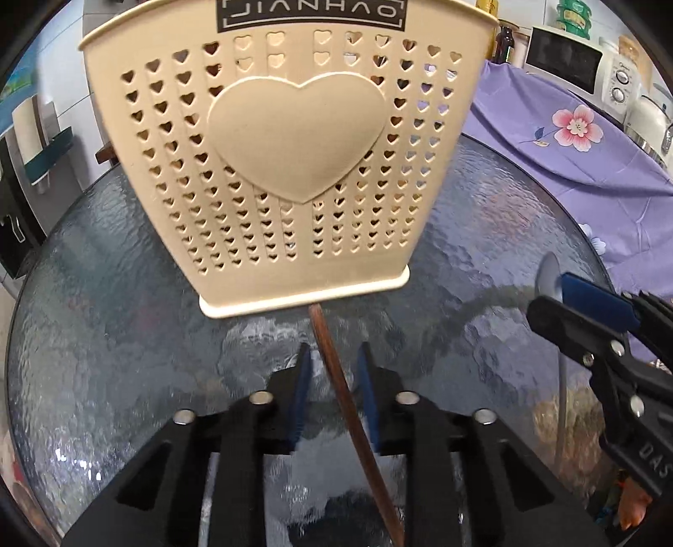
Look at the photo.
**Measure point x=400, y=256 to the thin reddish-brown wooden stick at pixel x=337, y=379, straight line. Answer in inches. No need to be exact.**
Approx. 3 in.

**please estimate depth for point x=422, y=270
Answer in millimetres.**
Approx. 174 mm.

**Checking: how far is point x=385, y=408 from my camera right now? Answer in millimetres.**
Approx. 77 mm.

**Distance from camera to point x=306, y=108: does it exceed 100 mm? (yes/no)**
No.

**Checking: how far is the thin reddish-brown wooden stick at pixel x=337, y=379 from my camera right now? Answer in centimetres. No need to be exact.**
Approx. 12 cm.

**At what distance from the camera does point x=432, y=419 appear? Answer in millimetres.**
Approx. 66 mm.

